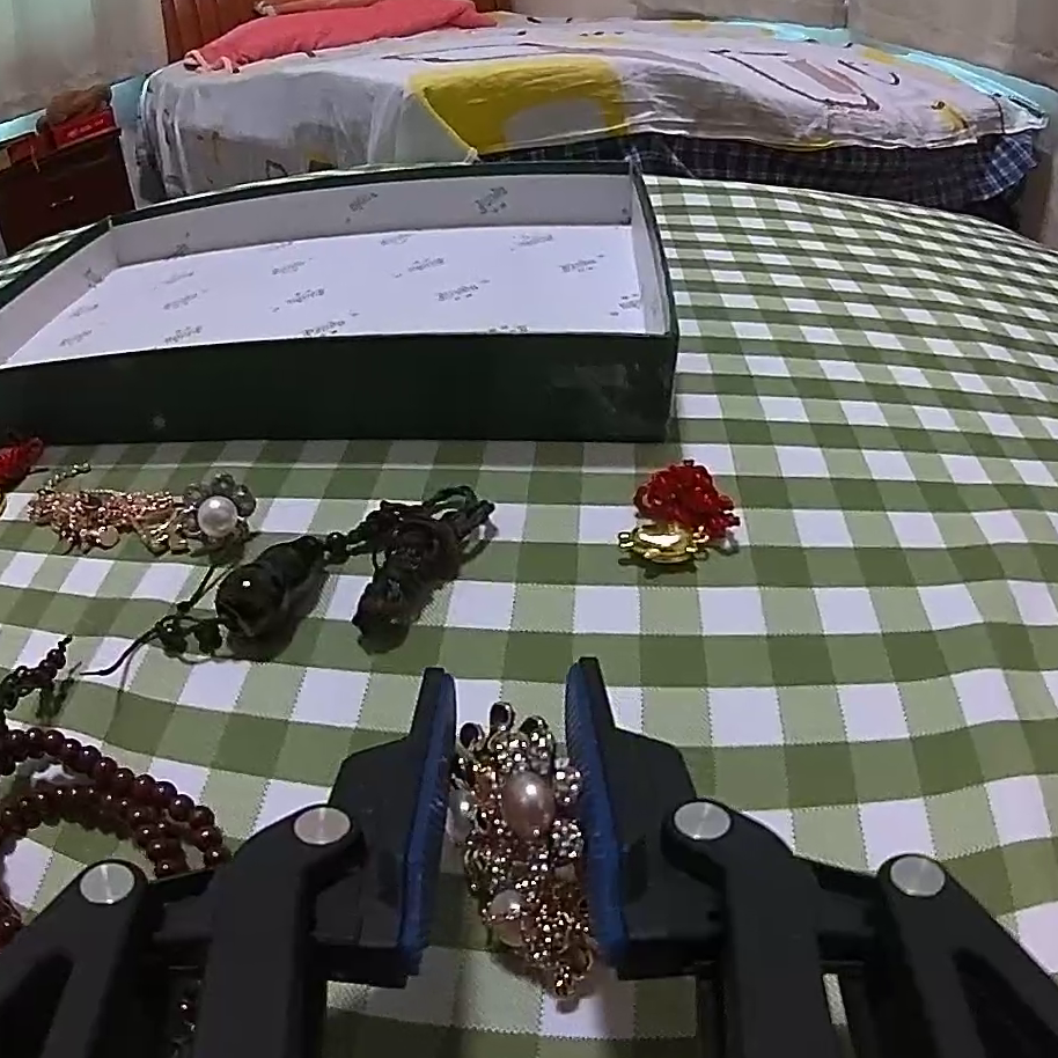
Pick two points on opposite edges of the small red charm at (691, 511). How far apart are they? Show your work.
Physical size ~ 2.3 cm
Opposite edges: (656, 472), (717, 540)
Apparent size = sqrt((717 - 656)**2 + (540 - 472)**2) = 91 px
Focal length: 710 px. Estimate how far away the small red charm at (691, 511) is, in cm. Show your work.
Distance from the camera = focal length * physical size / apparent size = 710 * 2.3 / 91 = 17.9 cm
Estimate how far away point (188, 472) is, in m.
0.212
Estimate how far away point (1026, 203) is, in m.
1.180
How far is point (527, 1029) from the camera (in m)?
0.091
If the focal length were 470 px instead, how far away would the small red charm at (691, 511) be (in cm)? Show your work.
Distance from the camera = focal length * physical size / apparent size = 470 * 2.3 / 91 = 11.9 cm
